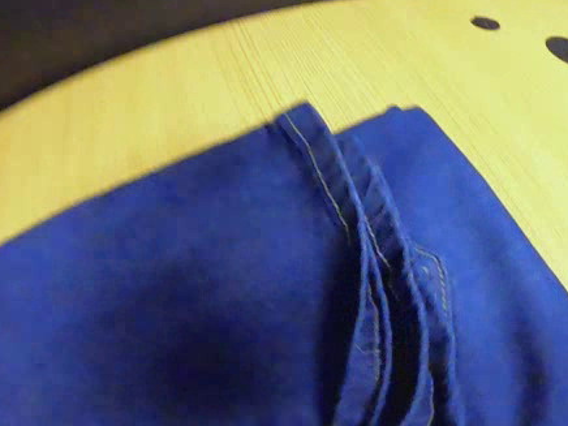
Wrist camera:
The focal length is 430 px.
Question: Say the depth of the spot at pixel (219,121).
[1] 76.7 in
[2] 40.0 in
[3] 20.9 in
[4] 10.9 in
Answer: 4

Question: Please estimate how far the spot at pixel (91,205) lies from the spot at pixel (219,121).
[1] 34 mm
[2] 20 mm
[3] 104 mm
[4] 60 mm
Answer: 3

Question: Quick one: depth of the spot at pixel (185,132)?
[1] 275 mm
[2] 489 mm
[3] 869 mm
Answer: 1

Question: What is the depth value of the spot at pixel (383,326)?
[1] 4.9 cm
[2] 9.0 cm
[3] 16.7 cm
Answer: 3

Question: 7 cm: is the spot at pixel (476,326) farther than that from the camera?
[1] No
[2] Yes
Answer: 2

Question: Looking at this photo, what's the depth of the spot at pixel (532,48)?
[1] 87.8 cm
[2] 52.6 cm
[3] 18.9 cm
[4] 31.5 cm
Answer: 4

